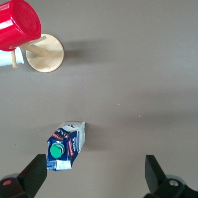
I need the depth offset of the surface at x=134, y=20 relative to the milk at x=65, y=144, please.
Roughly 13.0 cm.
Roughly how far is the surface at x=112, y=64 from the milk at x=65, y=144 in the actual scene?
Roughly 30.5 cm.
Let me know the depth of the surface at x=150, y=182.
Roughly 13.3 cm.
